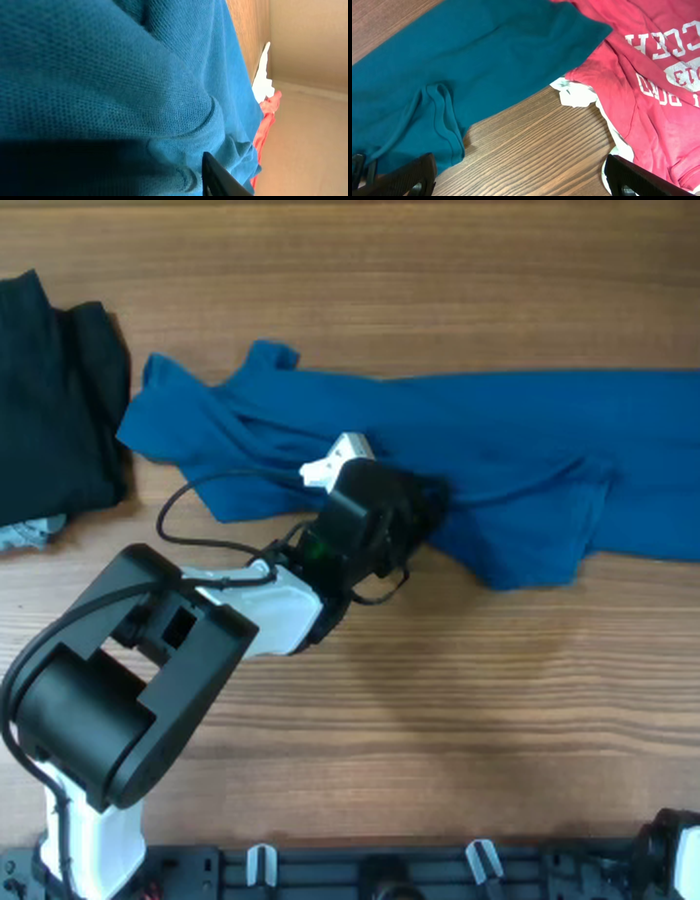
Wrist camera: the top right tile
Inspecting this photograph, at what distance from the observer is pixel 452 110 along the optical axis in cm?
31.6

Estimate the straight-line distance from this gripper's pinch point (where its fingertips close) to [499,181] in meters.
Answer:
0.265

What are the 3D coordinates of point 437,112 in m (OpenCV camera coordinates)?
(-0.157, 0.027, 0.315)

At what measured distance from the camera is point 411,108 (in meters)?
0.309

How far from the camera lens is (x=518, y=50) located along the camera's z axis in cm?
31.3

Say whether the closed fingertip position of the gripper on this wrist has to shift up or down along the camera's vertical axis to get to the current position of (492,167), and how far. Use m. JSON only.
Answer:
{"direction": "down", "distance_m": 0.093}

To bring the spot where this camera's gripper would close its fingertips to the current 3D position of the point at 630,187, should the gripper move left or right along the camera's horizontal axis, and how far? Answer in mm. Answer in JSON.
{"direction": "right", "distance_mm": 46}

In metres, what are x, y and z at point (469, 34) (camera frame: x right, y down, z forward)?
(-0.098, -0.114, 0.317)

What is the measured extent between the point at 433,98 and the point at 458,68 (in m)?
0.070

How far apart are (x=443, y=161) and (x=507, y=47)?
23.5cm

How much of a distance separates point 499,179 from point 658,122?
0.304 m

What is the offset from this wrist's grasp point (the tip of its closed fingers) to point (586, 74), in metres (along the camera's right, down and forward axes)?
(0.101, -0.073, 0.193)

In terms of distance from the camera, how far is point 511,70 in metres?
0.315

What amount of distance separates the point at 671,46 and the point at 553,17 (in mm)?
215

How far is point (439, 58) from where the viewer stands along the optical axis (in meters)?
0.318

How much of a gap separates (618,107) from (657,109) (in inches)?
3.06

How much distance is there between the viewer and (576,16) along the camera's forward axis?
0.998 feet

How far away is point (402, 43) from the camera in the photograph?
0.318m

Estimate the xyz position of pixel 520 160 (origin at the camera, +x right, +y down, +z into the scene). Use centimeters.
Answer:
(-0.7, 11.6, 32.4)

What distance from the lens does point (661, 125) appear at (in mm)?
308

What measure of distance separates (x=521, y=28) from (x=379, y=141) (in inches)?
12.77

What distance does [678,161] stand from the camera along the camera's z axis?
315mm
